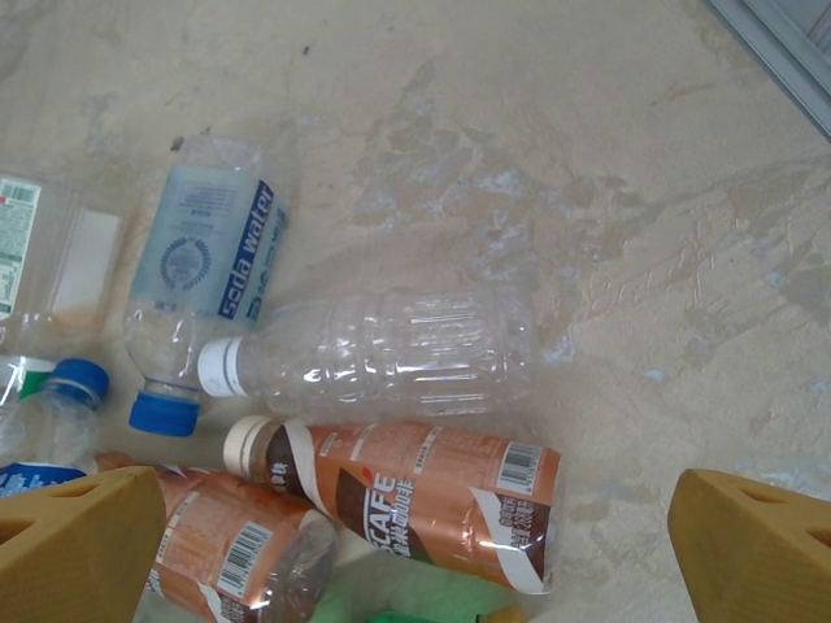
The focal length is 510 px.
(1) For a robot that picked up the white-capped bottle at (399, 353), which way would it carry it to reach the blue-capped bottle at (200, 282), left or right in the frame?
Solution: left
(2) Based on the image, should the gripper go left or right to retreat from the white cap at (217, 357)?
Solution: right
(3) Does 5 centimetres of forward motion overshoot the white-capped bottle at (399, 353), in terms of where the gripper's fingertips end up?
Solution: no
